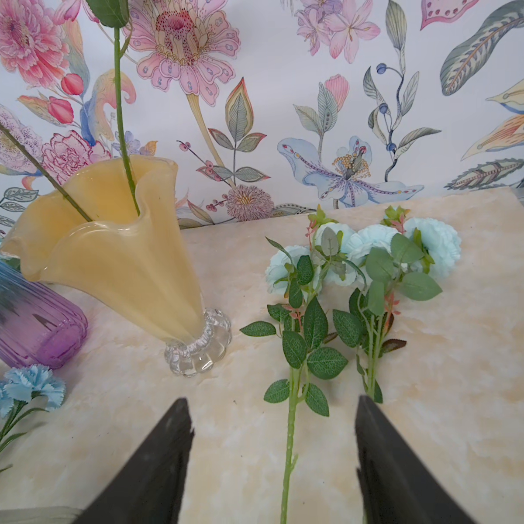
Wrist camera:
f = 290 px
Relative to my fingers, the stem at x=117, y=31 is on my left.
Relative to my fingers, the yellow vase is on my left.
Only counting the approach direction, the stem at x=117, y=31 is forward of the fingertip plane by 10.6 inches.
